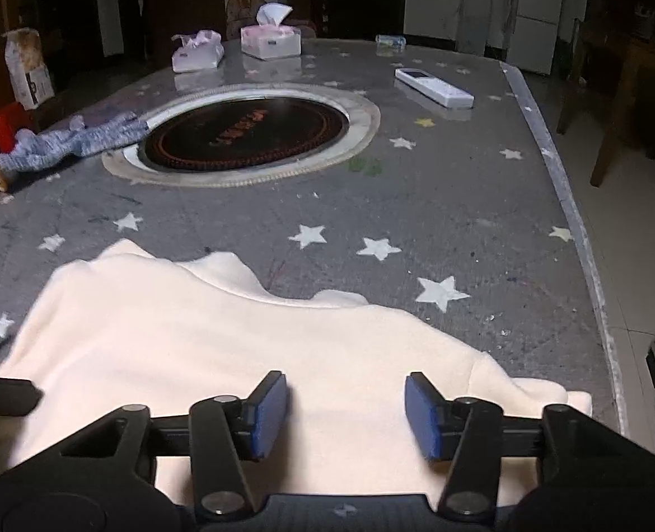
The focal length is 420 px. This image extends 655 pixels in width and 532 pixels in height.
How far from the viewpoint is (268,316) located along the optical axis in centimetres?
18.5

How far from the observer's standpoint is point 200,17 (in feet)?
10.853

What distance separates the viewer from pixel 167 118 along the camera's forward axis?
0.478 m

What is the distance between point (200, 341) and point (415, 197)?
0.203 metres

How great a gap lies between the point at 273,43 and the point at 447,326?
2.217ft

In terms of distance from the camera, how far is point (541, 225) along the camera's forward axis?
0.933ft

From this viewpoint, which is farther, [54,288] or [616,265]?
[616,265]

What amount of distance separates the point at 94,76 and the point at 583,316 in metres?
4.783

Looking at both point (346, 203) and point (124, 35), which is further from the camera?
point (124, 35)

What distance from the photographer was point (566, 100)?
7.234 feet

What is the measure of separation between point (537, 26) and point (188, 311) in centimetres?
448.0

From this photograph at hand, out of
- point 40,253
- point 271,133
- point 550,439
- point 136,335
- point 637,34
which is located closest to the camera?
point 550,439

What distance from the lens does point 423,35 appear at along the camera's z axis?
407.6 centimetres

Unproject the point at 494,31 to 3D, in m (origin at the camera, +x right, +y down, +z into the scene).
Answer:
(1.765, -2.557, 3.700)

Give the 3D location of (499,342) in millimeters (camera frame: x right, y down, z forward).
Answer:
(89, 40, 201)

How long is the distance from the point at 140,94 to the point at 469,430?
68.5 cm

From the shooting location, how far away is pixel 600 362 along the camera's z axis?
186 mm

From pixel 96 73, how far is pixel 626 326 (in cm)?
494.1

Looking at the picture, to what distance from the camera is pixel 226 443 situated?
2.94 inches

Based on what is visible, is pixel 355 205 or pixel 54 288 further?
pixel 355 205

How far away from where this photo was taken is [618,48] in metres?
1.392

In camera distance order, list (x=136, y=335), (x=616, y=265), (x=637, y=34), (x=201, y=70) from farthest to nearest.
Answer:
(x=637, y=34)
(x=616, y=265)
(x=201, y=70)
(x=136, y=335)

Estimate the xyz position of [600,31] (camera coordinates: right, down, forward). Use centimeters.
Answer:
(140.7, -125.2, 156.8)
